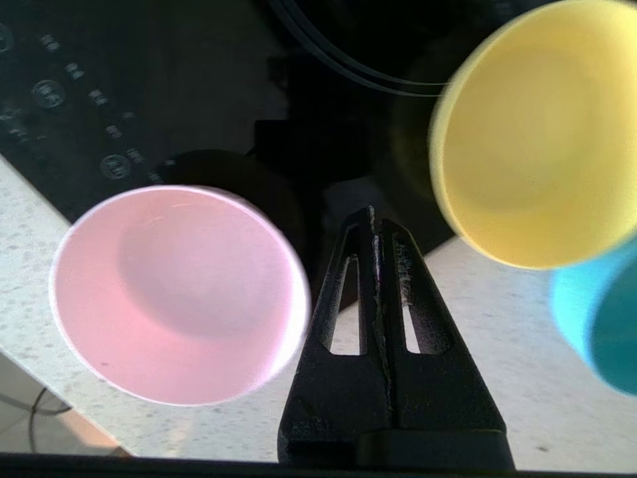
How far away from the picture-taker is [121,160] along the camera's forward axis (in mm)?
236

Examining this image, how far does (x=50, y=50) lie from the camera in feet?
0.702

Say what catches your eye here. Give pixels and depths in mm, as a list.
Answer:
- yellow bowl [563,129]: 224 mm
- pink bowl [179,295]: 264 mm

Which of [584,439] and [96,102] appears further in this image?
[584,439]

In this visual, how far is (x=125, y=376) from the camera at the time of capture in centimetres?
23.6

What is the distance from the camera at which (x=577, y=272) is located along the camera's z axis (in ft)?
0.778

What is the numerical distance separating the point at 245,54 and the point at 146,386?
0.186 m

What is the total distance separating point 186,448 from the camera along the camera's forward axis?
0.310 metres

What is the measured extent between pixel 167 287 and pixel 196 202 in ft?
0.192

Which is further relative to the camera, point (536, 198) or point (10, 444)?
point (10, 444)

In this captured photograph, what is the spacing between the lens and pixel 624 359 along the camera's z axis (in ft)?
0.874

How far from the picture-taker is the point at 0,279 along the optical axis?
25.8 cm

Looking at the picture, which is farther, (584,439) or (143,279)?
(584,439)

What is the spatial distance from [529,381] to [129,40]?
329mm

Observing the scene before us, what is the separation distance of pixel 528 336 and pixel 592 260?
0.081 meters

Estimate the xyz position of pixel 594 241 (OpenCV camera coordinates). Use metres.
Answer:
(0.137, 0.001, 0.209)

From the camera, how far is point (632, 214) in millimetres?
202

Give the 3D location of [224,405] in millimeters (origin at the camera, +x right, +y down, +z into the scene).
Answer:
(-66, 116, 300)
